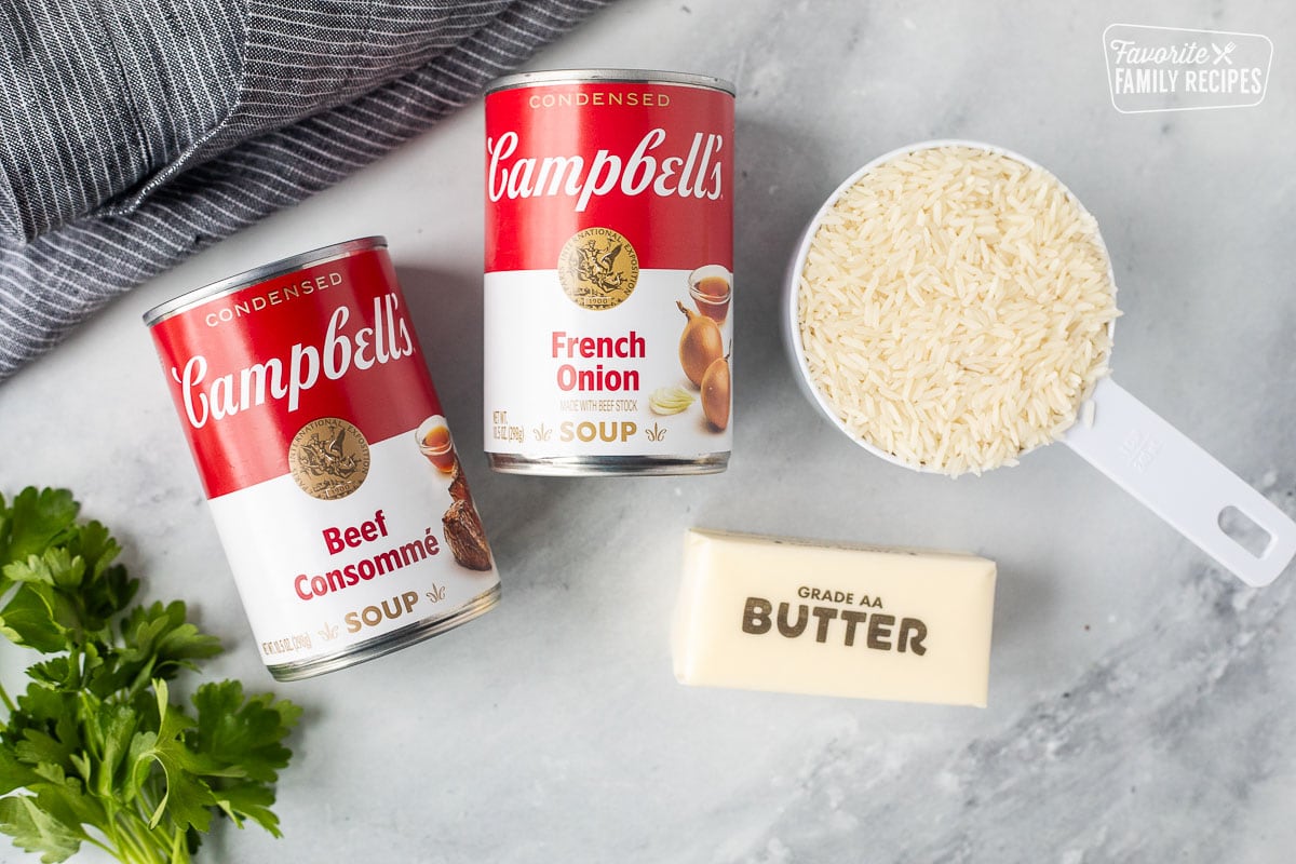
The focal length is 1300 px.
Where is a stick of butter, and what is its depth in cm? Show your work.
Position in the image: (832, 618)
Edges: (676, 605), (987, 634)
Apparent size = sqrt((987 - 676)^2 + (634 - 605)^2) = 312 px
Actual size ≈ 9.2 cm
Depth = focal length * actual size / apparent size = 1300 * 9.2 / 312 = 38.3 cm
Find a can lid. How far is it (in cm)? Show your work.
Position in the image: (610, 77)
Edges: (491, 82), (732, 84)
Apparent size = sqrt((732 - 491)^2 + (84 - 82)^2) = 241 px
Actual size ≈ 6.2 cm
Depth = focal length * actual size / apparent size = 1300 * 6.2 / 241 = 33.4 cm
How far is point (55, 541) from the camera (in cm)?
38.7
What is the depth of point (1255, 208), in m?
0.411
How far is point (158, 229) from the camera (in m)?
0.381
